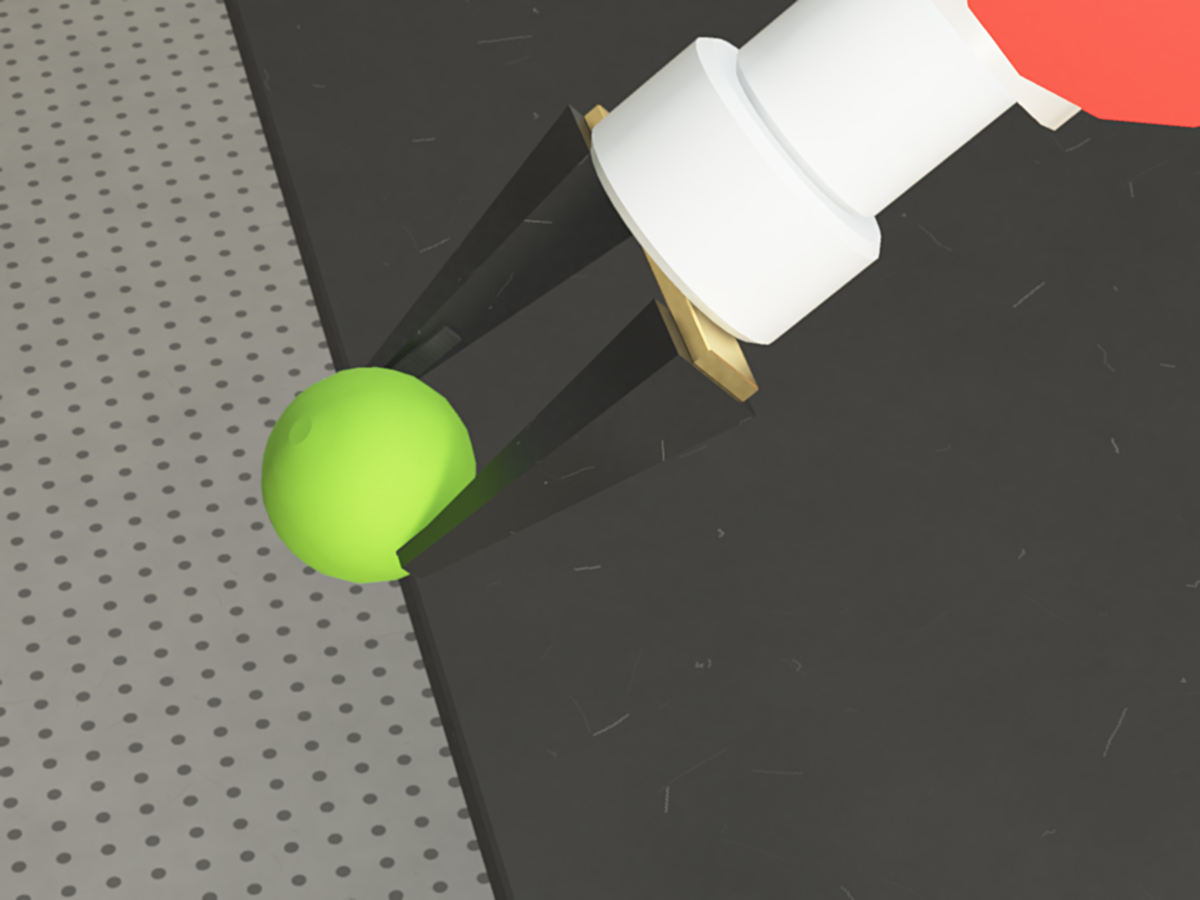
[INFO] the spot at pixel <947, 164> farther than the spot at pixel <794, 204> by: 0.530 m.
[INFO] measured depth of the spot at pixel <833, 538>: 1.032 m.
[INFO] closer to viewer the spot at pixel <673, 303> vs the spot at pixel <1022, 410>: The spot at pixel <673, 303>.
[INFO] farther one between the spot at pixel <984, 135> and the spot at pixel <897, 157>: The spot at pixel <984, 135>.
